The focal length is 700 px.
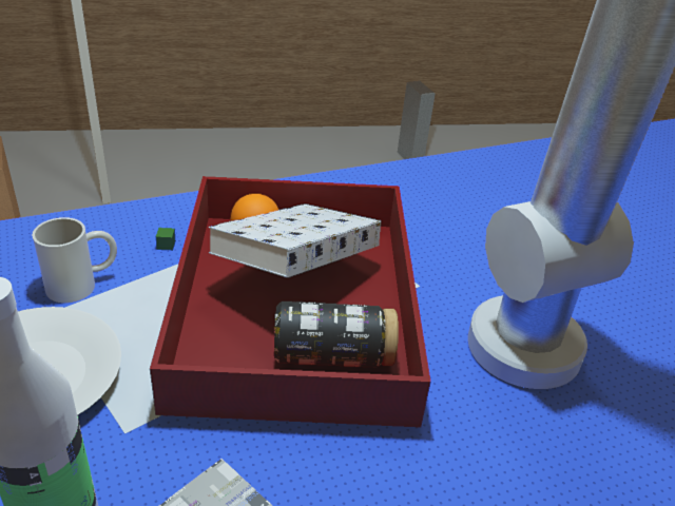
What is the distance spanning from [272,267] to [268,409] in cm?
17.3

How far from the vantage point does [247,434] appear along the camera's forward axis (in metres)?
0.765

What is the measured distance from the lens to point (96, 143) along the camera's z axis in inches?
101.61

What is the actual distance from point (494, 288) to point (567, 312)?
18.6 centimetres

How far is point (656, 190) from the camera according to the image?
1261mm

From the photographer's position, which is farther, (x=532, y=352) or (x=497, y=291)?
(x=497, y=291)

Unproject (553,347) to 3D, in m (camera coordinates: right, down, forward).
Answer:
(0.260, 0.114, 0.854)

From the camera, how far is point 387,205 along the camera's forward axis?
107.8cm

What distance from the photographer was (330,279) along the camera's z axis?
0.987 meters

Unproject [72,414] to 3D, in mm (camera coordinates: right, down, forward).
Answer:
(-216, 132, 557)

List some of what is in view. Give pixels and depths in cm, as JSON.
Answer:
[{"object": "book", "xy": [294, 238], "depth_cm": 86.3}, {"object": "bottle", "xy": [24, 410], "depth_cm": 51.5}, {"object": "jar", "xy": [335, 334], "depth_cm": 80.7}, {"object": "mug", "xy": [69, 259], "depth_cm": 87.6}]

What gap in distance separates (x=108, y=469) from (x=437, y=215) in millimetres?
655

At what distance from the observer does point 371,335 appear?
31.85 inches

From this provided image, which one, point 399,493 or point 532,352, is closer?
point 399,493

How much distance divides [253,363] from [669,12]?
566mm

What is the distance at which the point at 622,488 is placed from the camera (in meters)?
0.748

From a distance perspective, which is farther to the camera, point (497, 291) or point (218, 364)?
point (497, 291)

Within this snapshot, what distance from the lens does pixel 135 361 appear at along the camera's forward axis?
0.838 meters
